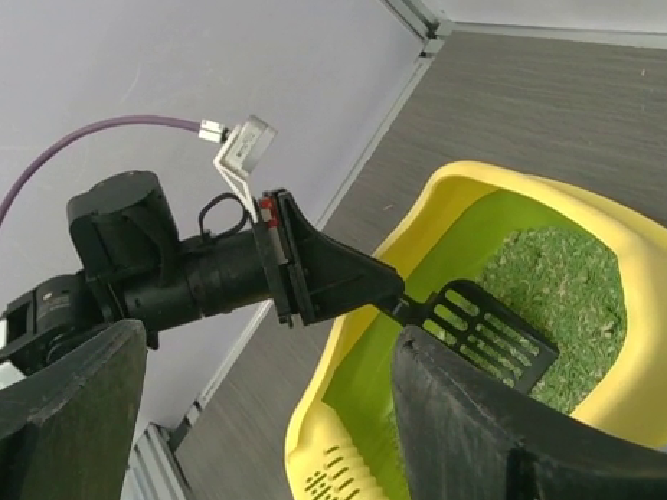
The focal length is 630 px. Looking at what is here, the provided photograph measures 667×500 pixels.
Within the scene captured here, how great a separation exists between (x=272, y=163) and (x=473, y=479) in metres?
0.82

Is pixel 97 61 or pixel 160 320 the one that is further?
pixel 97 61

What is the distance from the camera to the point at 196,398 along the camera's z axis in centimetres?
96.3

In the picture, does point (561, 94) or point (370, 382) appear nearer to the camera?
point (370, 382)

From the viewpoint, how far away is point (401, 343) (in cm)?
14.2

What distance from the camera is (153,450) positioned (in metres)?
0.90

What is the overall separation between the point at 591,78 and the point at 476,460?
649 mm

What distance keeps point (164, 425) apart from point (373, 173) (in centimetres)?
50.5

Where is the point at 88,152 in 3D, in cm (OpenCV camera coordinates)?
(-30.7, -12.3, 75.7)

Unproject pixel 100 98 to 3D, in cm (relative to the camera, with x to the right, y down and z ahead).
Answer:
(-28.6, -18.5, 74.1)

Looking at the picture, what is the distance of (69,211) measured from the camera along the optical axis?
414 mm

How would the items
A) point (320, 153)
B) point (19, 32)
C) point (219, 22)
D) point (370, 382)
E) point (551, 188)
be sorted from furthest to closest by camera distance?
point (320, 153) > point (219, 22) > point (19, 32) > point (370, 382) > point (551, 188)

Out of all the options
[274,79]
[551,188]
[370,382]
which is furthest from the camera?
[274,79]

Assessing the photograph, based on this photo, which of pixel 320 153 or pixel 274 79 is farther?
pixel 320 153

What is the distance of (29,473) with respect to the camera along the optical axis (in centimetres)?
7.8

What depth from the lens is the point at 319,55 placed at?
86.6cm

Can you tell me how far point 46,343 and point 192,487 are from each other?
1.534ft

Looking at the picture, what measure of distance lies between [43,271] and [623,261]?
2.224 ft

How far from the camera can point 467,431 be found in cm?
9.2

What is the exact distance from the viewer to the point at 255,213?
442mm

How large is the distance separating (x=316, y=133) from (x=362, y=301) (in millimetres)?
475

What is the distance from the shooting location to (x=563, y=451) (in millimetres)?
74

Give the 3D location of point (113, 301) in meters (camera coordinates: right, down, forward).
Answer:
(-0.158, 0.037, 0.433)
